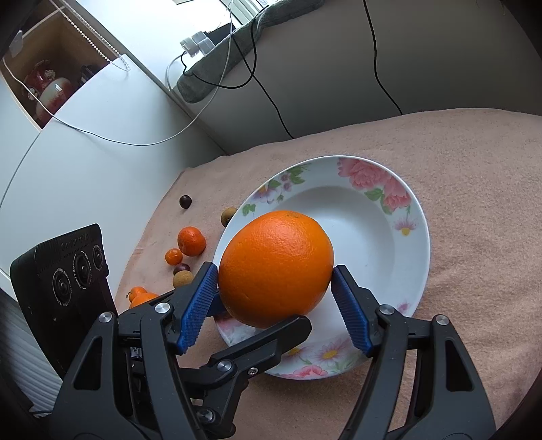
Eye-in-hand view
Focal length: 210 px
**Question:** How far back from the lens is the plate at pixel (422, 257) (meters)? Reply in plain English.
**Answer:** Close to 0.092 m.

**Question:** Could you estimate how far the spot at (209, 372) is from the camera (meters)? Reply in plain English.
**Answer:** Roughly 0.067 m from the viewpoint.

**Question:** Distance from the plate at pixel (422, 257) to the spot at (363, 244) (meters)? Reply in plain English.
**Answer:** ~0.055 m

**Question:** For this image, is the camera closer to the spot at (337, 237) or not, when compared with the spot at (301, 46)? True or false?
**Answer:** True

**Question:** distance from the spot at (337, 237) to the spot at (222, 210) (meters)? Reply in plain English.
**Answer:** Roughly 0.181 m in a straight line.

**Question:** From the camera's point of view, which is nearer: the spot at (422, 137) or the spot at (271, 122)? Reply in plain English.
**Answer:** The spot at (422, 137) is closest.

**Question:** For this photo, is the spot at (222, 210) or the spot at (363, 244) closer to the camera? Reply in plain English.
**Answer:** The spot at (363, 244), by the look of it.

